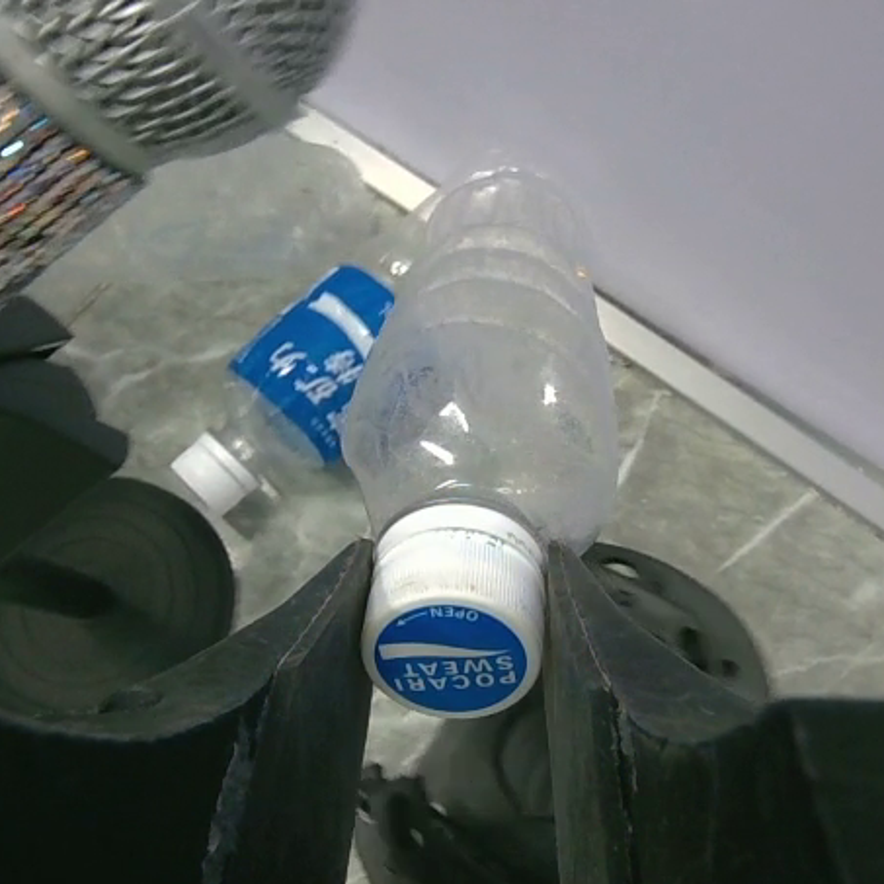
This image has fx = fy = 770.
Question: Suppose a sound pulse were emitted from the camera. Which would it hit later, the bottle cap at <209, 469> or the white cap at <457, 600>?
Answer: the bottle cap

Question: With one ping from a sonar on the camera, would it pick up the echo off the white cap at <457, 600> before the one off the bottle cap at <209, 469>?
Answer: yes

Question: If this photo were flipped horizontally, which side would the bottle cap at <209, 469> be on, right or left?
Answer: right

